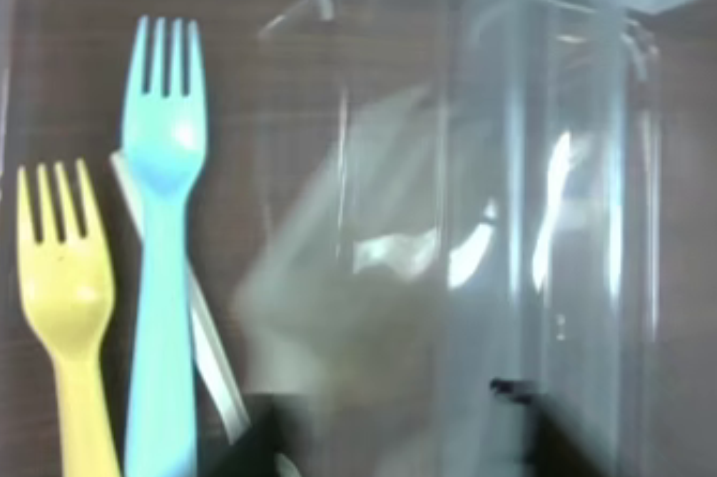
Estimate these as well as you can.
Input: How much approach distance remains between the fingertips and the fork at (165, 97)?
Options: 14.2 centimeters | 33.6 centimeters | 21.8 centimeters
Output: 14.2 centimeters
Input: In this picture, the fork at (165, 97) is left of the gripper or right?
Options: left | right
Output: left
